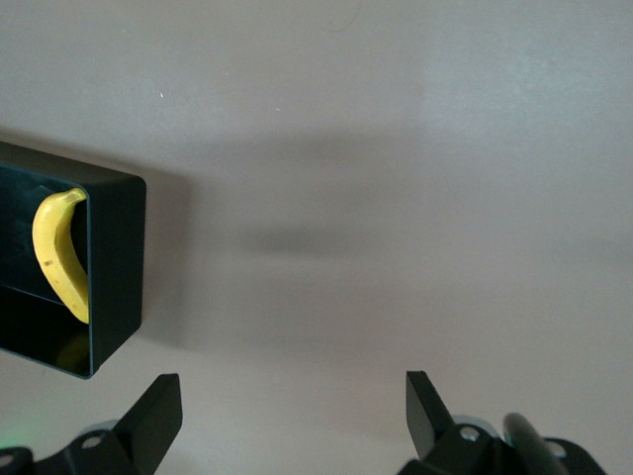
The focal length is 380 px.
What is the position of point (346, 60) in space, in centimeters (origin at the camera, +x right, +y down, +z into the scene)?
(2.7, -17.5, 37.4)

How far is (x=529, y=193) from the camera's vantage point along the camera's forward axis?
0.370 m

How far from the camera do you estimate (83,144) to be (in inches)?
18.34

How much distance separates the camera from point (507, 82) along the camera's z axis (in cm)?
34.7

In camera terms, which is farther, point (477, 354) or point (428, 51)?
point (477, 354)

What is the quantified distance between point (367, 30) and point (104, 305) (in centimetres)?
40.0

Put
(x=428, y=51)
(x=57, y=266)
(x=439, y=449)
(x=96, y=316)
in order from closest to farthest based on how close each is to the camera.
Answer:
(x=439, y=449) → (x=428, y=51) → (x=96, y=316) → (x=57, y=266)

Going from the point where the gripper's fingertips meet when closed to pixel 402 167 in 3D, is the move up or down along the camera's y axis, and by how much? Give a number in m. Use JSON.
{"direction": "up", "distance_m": 0.133}

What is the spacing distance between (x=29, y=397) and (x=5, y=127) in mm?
438

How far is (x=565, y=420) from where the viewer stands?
0.429 metres

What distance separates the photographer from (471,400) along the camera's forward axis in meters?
0.449

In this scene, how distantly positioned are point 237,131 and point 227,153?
0.093 ft

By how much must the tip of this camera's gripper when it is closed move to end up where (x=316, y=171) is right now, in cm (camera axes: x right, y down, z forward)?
(0.9, -13.2, 24.9)

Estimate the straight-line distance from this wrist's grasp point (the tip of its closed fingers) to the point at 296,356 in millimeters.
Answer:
337

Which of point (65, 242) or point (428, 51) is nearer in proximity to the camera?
point (428, 51)

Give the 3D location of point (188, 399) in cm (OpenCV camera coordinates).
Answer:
(-18.8, 23.1, 54.9)

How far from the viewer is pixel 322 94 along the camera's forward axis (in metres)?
0.388

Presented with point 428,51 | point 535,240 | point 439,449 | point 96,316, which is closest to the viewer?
point 439,449

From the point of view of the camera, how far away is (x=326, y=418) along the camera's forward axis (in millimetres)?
504

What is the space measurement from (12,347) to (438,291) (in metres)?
0.500

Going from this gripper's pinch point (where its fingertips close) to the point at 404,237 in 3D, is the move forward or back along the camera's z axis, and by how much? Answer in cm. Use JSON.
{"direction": "forward", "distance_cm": 24.8}

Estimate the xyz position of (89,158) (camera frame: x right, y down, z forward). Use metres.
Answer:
(-0.283, -0.099, 0.469)

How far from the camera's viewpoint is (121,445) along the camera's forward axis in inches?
4.20

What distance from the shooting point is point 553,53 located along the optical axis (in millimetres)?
333

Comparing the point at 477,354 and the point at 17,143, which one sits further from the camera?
the point at 17,143

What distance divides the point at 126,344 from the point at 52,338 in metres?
0.097

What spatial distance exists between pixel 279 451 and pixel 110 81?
527mm
